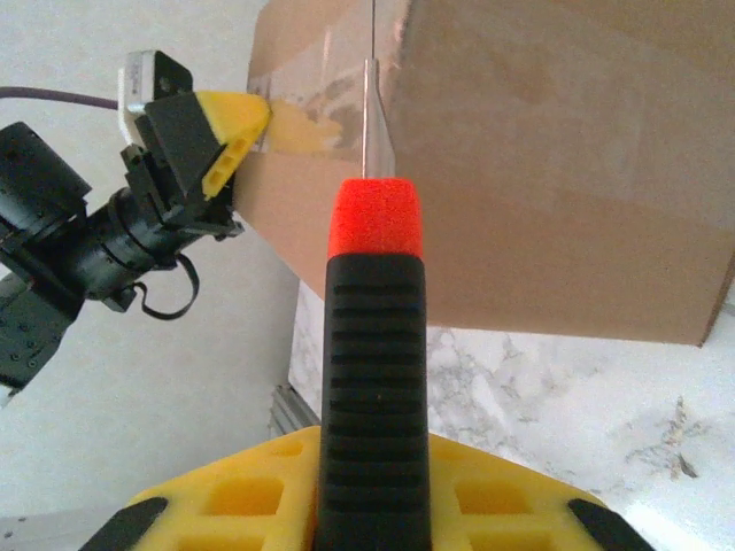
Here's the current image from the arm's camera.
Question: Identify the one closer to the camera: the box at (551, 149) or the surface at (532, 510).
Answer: the surface at (532, 510)

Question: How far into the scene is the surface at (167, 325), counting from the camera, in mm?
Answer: 708 mm

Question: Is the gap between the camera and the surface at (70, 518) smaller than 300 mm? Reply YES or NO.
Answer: NO

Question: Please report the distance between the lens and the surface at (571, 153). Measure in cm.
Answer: 13.4 cm

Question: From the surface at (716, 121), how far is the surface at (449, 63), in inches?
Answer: 4.4 in

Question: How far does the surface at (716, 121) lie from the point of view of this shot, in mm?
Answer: 157 mm

